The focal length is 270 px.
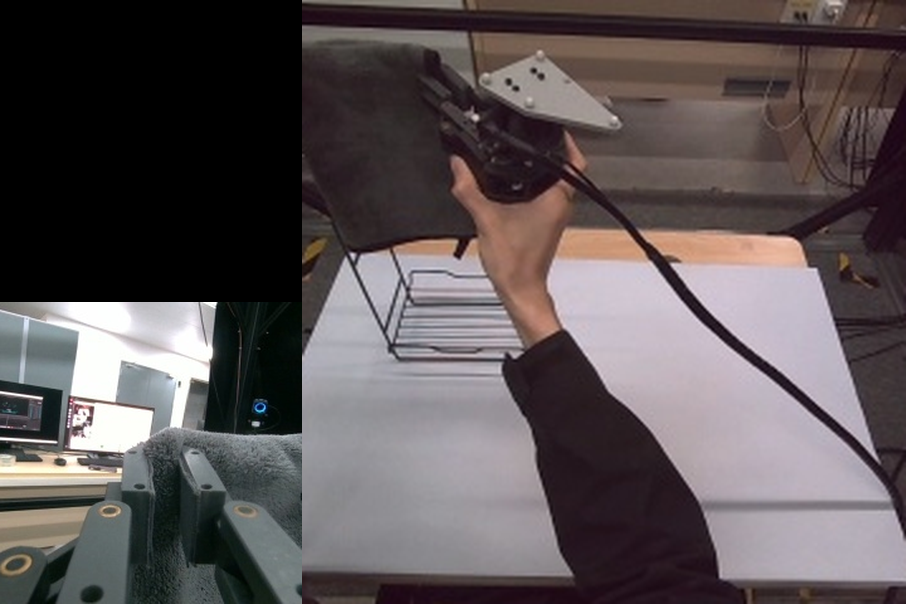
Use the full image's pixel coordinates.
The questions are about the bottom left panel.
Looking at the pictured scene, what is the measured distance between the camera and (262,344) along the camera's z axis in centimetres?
155.5

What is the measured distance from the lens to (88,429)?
5.854 ft

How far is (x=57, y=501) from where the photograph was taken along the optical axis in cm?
105.2

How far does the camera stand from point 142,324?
4.182m

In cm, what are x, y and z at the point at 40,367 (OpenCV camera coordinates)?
(-73.2, -56.4, 176.6)

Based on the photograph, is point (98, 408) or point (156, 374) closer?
point (98, 408)

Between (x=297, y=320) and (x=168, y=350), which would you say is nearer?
(x=297, y=320)

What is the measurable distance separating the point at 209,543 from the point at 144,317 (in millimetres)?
4317

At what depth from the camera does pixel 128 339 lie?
4726mm

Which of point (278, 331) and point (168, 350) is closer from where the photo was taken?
point (278, 331)

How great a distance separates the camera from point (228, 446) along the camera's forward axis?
0.421 ft

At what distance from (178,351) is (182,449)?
204.04 inches

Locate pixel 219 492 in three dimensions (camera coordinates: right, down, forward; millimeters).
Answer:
(19, 11, 76)

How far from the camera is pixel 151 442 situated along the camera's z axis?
0.103 m

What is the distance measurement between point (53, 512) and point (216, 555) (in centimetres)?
147.3

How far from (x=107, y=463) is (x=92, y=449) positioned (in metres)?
0.177

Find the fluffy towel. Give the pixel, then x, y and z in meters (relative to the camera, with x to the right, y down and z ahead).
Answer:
[258, 472], at (0.055, 0.010, 0.144)

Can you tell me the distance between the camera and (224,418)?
5.112ft
